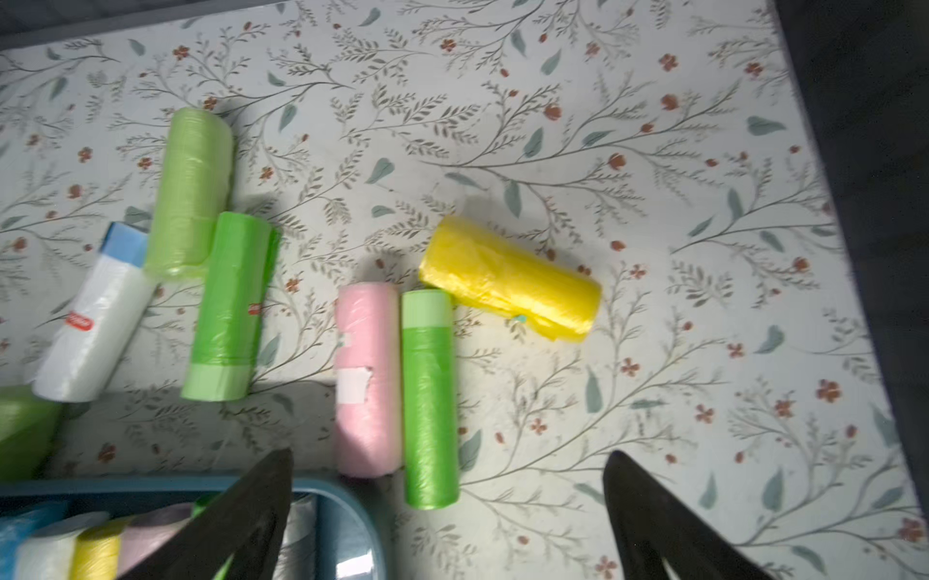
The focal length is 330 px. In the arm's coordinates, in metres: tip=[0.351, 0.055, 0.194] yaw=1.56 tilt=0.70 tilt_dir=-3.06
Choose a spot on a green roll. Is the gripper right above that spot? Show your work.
Green roll: at (430, 407)
Spot straight below the gripper: (469, 403)
Offset right in the image ≈ -0.027 m
Offset up in the image ≈ 0.001 m
Image right, in the arm's axes = (cos(yaw), sin(yaw)) = (cos(1.56), sin(1.56)) = (0.011, 1.000)
Image up, in the arm's axes = (-sin(yaw), cos(yaw)) = (-1.000, 0.011)
Move = offset right × image right + offset up × image up = -0.027 × (0.011, 1.000) + 0.001 × (-1.000, 0.011) = (-0.001, -0.027) m
Goal = tip + move = (0.351, 0.055) + (-0.001, -0.027) = (0.350, 0.028) m
Length of the move = √((-0.001)² + (-0.027)²) = 0.027 m
Lined up (within 0.02 m)? 0.027 ≥ 0.02, so no
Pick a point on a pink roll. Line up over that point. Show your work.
Pink roll: at (369, 436)
Spot straight below the gripper: (469, 403)
Offset right in the image ≈ -0.069 m
Offset up in the image ≈ -0.017 m
Image right, in the arm's axes = (cos(yaw), sin(yaw)) = (cos(1.56), sin(1.56)) = (0.011, 1.000)
Image up, in the arm's axes = (-sin(yaw), cos(yaw)) = (-1.000, 0.011)
Move = offset right × image right + offset up × image up = -0.069 × (0.011, 1.000) + (-0.017) × (-1.000, 0.011) = (0.016, -0.069) m
Goal = tip + move = (0.351, 0.055) + (0.016, -0.069) = (0.367, -0.014) m
Length of the move = √(0.016² + (-0.069)²) = 0.071 m
Already lined up (within 0.02 m)? 0.071 ≥ 0.02, so no
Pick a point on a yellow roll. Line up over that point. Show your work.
Yellow roll: at (498, 279)
Spot straight below the gripper: (469, 403)
Offset right in the image ≈ 0.024 m
Offset up in the image ≈ 0.087 m
Image right, in the arm's axes = (cos(yaw), sin(yaw)) = (cos(1.56), sin(1.56)) = (0.011, 1.000)
Image up, in the arm's axes = (-sin(yaw), cos(yaw)) = (-1.000, 0.011)
Move = offset right × image right + offset up × image up = 0.024 × (0.011, 1.000) + 0.087 × (-1.000, 0.011) = (-0.087, 0.025) m
Goal = tip + move = (0.351, 0.055) + (-0.087, 0.025) = (0.264, 0.080) m
Length of the move = √((-0.087)² + 0.025²) = 0.091 m
Already lined up (within 0.02 m)? 0.091 ≥ 0.02, so no
